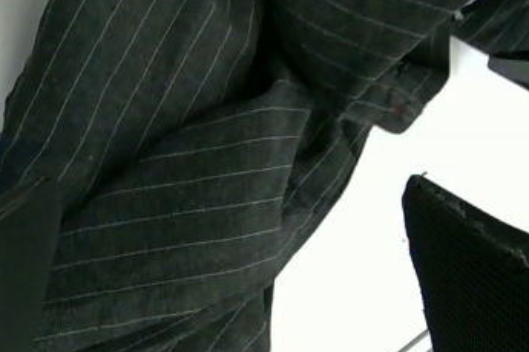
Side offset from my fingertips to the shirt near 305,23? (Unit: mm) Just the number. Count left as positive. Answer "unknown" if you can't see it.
-33
